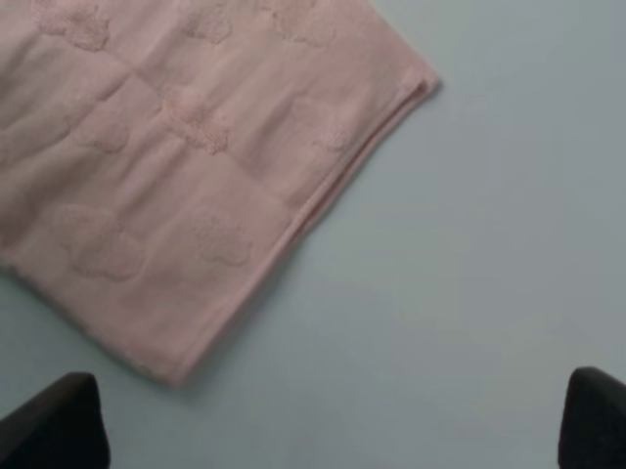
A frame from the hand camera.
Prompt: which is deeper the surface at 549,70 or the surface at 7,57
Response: The surface at 549,70.

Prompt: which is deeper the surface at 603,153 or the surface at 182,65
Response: The surface at 603,153.

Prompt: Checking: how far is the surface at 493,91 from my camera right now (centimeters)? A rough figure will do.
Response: About 36 centimetres.

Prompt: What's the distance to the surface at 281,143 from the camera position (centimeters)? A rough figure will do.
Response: About 33 centimetres.

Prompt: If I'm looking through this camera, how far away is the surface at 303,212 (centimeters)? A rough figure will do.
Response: About 33 centimetres.

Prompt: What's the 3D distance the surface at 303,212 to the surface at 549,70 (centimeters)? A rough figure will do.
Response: About 18 centimetres.

